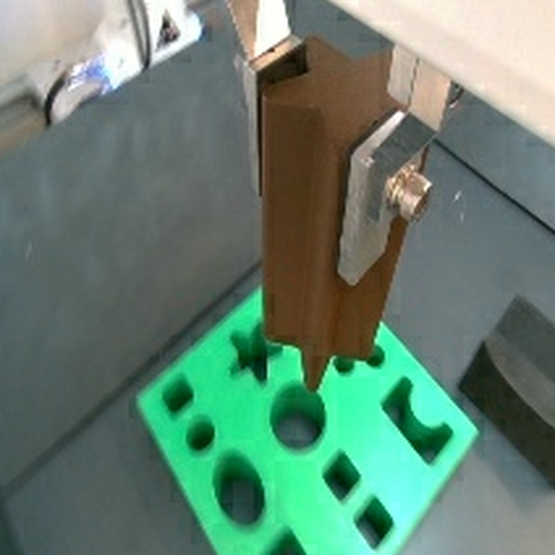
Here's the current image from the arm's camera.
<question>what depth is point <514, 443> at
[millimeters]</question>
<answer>408 millimeters</answer>
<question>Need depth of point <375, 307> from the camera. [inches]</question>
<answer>6.7 inches</answer>
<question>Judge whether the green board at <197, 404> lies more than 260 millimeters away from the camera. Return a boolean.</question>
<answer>true</answer>
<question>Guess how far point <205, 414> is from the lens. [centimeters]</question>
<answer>38.3 centimeters</answer>
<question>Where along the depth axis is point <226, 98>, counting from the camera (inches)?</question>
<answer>19.2 inches</answer>
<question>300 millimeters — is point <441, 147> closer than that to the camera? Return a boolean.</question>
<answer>false</answer>
